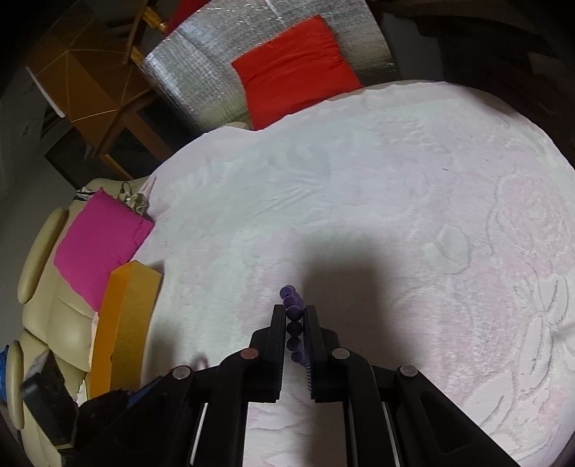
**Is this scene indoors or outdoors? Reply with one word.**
Indoors

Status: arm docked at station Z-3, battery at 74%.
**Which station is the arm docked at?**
The arm is docked at station Z-3.

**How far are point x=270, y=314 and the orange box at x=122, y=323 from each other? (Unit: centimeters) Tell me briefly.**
I'd say 26.7 centimetres.

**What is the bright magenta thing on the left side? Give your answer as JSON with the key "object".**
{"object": "pillow"}

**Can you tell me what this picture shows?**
A black gripper reaches over a pale patterned cloth toward a small cluster of dark purple, rounded pieces, with colourful cushions around the edges.

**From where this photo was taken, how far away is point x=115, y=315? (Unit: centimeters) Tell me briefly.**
It's 39.6 centimetres away.

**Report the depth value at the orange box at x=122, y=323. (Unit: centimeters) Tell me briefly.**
27.1 centimetres.

